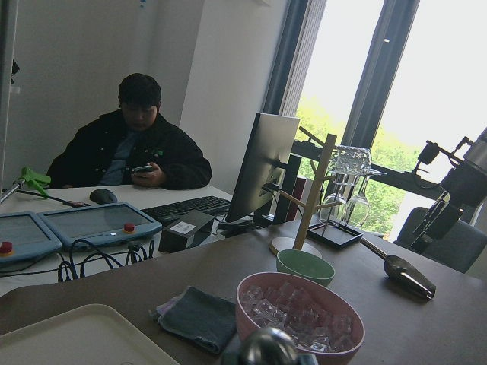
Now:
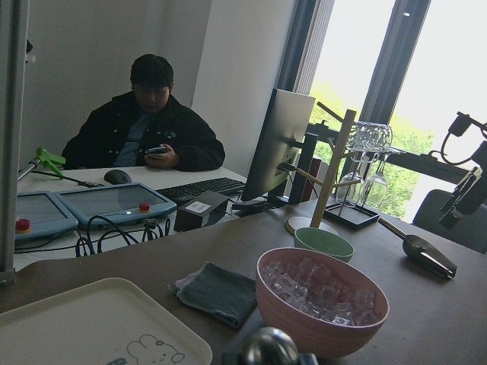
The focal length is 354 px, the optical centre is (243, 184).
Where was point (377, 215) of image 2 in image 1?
[360, 235]
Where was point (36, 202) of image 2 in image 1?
[20, 224]
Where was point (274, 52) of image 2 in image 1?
[261, 71]
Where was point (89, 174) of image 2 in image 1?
[74, 193]
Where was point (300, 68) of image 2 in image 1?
[287, 86]
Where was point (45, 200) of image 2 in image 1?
[28, 221]
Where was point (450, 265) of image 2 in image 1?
[429, 285]
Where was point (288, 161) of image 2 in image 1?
[272, 181]
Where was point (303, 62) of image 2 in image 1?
[290, 81]
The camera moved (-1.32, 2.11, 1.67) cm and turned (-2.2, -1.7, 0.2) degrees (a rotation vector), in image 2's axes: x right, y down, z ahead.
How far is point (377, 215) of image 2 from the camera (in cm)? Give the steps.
Same point in image 1: (360, 235)
Lens distortion: small
Corrected for the turn = (360, 235) rotated by (2.2, 1.7, -0.2) degrees = (371, 221)
Shift in x = 371 - 377 = -6 px, too small to triangulate
Estimated depth ≈ 120.0 cm
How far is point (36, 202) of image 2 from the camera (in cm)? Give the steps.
Same point in image 1: (20, 224)
Lens distortion: small
Corrected for the turn = (20, 224) rotated by (2.2, 1.7, -0.2) degrees = (35, 210)
Shift in y = 210 - 202 = 8 px, too small to triangulate
Estimated depth ≈ 91.3 cm
